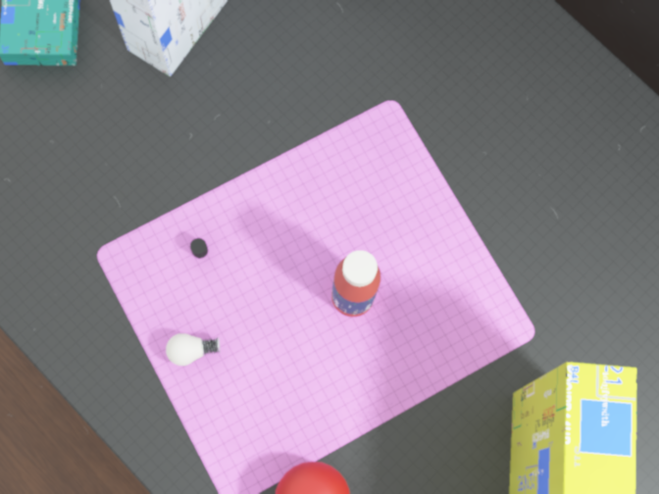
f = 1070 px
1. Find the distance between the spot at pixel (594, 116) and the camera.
~1134 mm
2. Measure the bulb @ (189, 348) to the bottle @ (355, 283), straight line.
~187 mm
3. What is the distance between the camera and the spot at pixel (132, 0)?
~989 mm
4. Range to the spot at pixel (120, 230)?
~1087 mm
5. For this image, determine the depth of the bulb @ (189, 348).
~1030 mm
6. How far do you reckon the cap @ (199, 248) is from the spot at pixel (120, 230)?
~89 mm
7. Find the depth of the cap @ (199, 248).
~1063 mm
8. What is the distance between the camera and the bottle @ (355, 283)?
~954 mm
